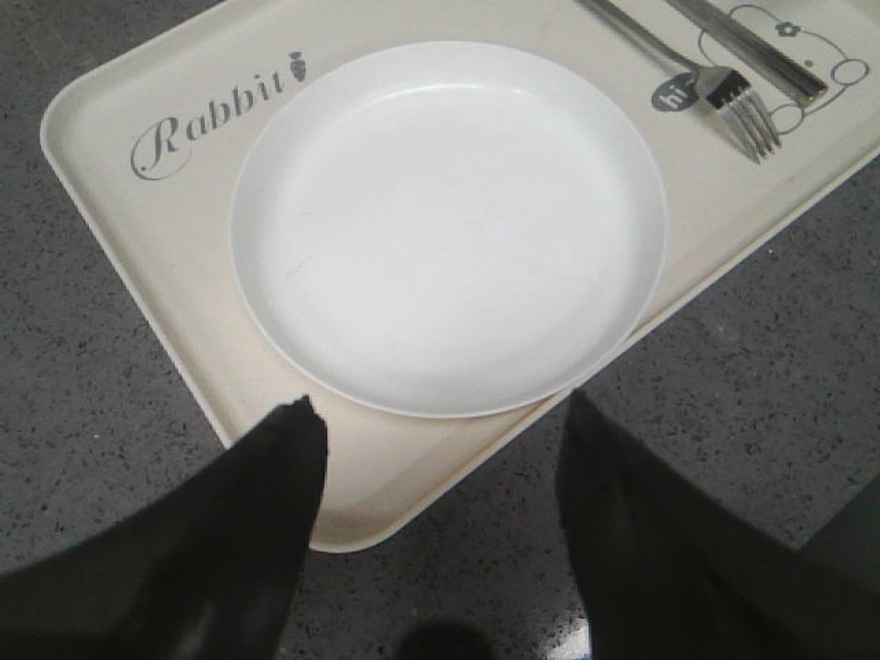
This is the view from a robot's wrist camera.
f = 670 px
(1) depth of the round white plate
Use m. Answer in JSON.
Solution: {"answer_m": 0.306}
(2) Planning a pinch grasp on the round white plate: how wide is it in m? Answer in JSON.
Solution: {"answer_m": 0.182}
(3) If I'm looking through this camera, how far away is the silver fork in m? Answer in JSON.
Solution: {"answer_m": 0.321}
